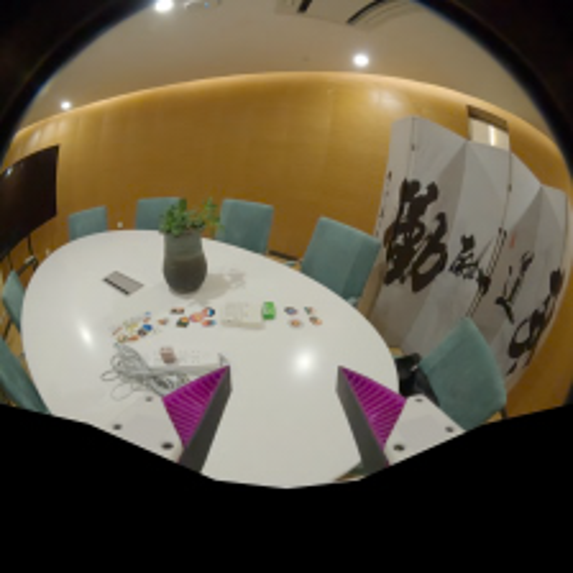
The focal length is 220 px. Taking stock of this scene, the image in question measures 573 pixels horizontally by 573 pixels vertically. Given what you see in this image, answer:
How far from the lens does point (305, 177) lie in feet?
8.218

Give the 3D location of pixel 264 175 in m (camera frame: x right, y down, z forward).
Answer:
(-0.288, -1.437, 2.659)

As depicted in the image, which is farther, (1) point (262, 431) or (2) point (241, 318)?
(2) point (241, 318)

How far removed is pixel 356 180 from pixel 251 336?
2.232 metres

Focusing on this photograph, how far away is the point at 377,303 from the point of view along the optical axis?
1.546m

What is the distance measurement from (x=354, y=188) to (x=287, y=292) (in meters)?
1.892

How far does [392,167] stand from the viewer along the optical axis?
1283mm

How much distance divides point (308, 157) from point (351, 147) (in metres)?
0.548

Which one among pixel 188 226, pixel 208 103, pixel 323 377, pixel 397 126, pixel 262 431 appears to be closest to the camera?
pixel 262 431

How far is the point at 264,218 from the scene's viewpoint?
1659 millimetres

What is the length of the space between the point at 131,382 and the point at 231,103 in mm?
3220

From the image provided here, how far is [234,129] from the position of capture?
7.812 feet

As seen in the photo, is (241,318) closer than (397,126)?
Yes

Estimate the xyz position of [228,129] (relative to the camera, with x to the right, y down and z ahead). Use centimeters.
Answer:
(-77.7, -209.6, 238.0)

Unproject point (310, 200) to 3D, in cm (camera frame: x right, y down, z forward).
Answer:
(29.5, -104.8, 262.2)

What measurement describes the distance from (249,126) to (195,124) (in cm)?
79.0

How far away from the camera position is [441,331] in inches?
50.07

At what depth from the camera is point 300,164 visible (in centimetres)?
244.8

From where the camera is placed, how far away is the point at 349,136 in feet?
6.709

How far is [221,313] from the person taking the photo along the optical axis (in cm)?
83.3

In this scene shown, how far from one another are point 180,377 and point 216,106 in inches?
127.37

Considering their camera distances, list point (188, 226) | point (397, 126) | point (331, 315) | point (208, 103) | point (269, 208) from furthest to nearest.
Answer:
point (208, 103) → point (269, 208) → point (397, 126) → point (331, 315) → point (188, 226)

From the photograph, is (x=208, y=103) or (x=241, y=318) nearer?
(x=241, y=318)
